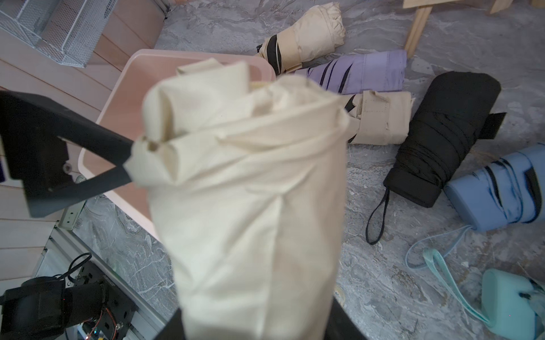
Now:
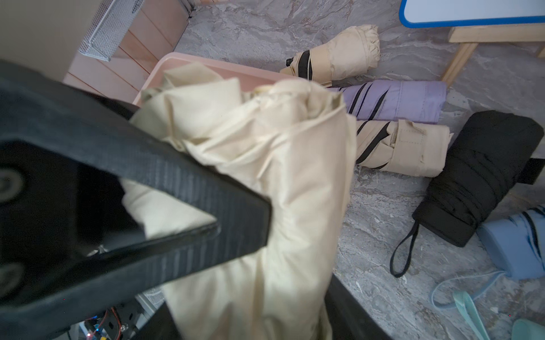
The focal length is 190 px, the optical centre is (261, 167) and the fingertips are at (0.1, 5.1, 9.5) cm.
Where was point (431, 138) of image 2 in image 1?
[394, 105]
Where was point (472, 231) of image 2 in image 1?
[439, 190]
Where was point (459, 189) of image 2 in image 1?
[423, 151]
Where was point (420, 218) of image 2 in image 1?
[389, 184]
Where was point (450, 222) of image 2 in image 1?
[417, 184]
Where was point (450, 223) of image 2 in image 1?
[416, 185]
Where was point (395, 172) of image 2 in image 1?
[366, 143]
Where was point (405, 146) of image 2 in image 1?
[371, 115]
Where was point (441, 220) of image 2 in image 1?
[408, 183]
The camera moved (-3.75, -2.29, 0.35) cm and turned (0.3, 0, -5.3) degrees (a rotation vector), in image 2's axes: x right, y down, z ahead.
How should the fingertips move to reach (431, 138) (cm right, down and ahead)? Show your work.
Match in image 1: (394, 105)
Lens distortion: small
With the camera's turn undone = (394, 105) rotated by (-0.3, 0, 5.3) degrees = (399, 119)
Shift in x = 399 - 431 = -32 px
Pixels from centre = 399 - 261 = 138 px
Depth = (focal length * move right - pixels from centre * move ahead) / shift = (190 * (-3.75) - 138 * 0.35) / (-32) = (-712.5 - 48.3) / (-32) = -760.8 / (-32) = 23.8 cm
Right of the camera ~ 21.3 cm
Down from the camera ~ -3.4 cm
Offset = (right, down, depth) - fingertips = (21.3, -3.4, 23.8) - (0.1, 5.1, 9.5) = (21.2, -8.5, 14.3) cm
Is that point where the fingertips would close? no
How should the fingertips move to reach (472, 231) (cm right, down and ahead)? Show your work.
Match in image 1: (439, 190)
Lens distortion: small
With the camera's turn undone = (439, 190) rotated by (-0.3, 0, 5.3) degrees = (436, 207)
Shift in x = 436 - 472 = -36 px
Pixels from centre = 436 - 261 = 175 px
Depth = (focal length * move right - pixels from centre * move ahead) / shift = (190 * (-3.75) - 175 * 0.35) / (-36) = (-712.5 - 61.25) / (-36) = -773.75 / (-36) = 21.5 cm
Right of the camera ~ 23.9 cm
Down from the camera ~ 6.7 cm
Offset = (right, down, depth) - fingertips = (23.9, 6.7, 21.5) - (0.1, 5.1, 9.5) = (23.8, 1.6, 12.0) cm
Is that point where the fingertips would close? no
